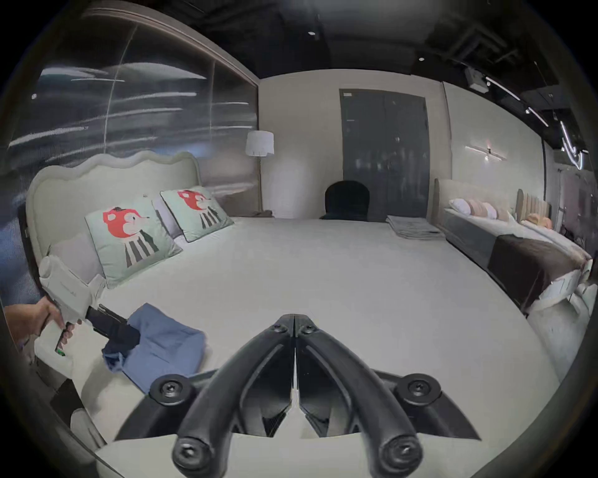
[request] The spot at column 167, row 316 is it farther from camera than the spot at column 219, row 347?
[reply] yep
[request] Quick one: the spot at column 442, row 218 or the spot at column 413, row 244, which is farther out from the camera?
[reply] the spot at column 442, row 218
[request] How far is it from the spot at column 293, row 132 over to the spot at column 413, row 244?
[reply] 250.7 centimeters
